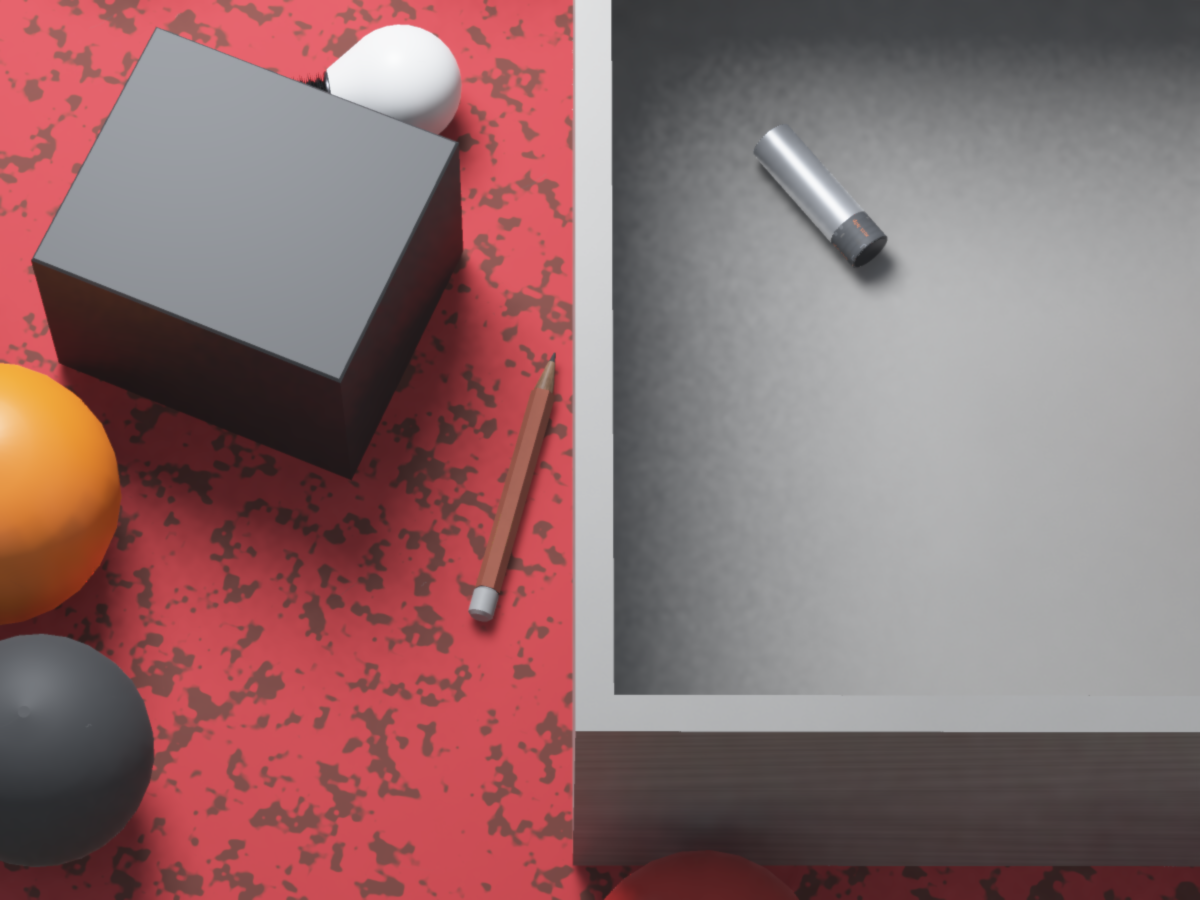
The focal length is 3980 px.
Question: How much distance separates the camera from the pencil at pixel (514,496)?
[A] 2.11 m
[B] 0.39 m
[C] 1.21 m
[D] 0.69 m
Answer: C

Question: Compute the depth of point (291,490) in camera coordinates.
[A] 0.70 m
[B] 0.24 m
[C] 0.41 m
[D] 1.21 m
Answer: D

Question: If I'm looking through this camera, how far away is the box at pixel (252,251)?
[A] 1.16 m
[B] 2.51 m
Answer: A

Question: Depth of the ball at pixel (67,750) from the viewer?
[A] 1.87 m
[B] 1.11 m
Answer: B

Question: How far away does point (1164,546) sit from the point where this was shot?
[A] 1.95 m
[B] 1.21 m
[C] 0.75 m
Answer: B

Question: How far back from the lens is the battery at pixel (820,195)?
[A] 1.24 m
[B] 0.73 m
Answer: A

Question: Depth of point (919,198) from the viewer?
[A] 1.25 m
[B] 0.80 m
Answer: A

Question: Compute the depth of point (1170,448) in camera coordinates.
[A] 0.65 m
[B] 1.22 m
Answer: B

